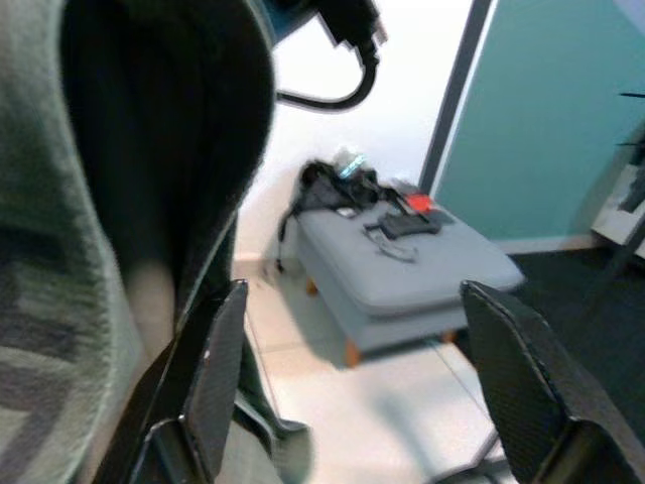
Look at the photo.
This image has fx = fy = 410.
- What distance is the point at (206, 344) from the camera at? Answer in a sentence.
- From the viewpoint of this photo, the point at (206, 344) is 7.8 centimetres away.
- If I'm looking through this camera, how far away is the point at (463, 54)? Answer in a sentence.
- The point at (463, 54) appears at a camera distance of 112.9 centimetres.
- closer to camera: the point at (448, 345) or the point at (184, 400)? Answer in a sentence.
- When the point at (448, 345) and the point at (184, 400) are compared by distance to the camera, the closer is the point at (184, 400).
